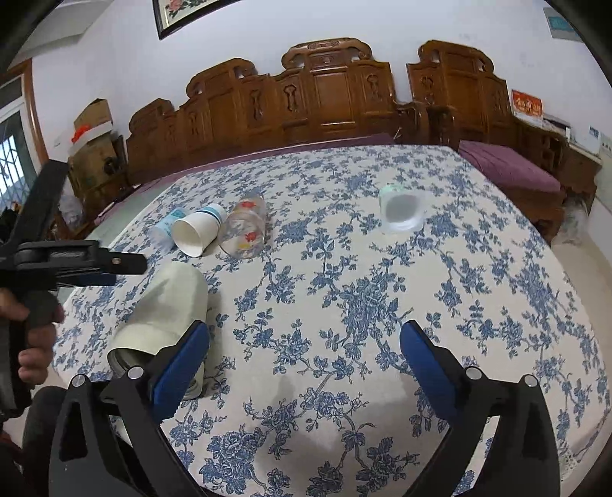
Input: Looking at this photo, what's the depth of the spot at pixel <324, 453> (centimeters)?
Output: In camera coordinates, the spot at pixel <324, 453> has a depth of 13.2 centimeters.
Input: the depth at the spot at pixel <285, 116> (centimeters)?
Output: Relative to the camera, the spot at pixel <285, 116> sits at a depth of 121.2 centimeters.
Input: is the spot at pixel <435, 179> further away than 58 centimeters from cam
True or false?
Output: False
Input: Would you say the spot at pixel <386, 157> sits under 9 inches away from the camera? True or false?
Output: False
